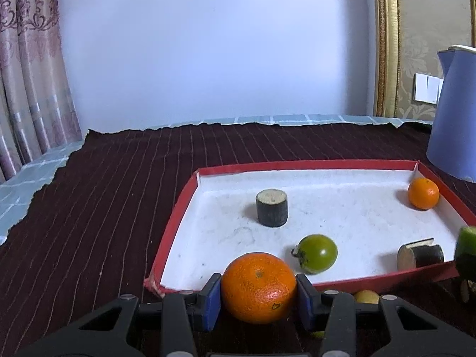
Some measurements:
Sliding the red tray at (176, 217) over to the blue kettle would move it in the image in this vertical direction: up.
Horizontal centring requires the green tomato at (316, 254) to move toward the left.
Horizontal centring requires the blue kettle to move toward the left.
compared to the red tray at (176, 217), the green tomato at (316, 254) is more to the right in this shot.
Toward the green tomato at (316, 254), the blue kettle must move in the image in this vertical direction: down.
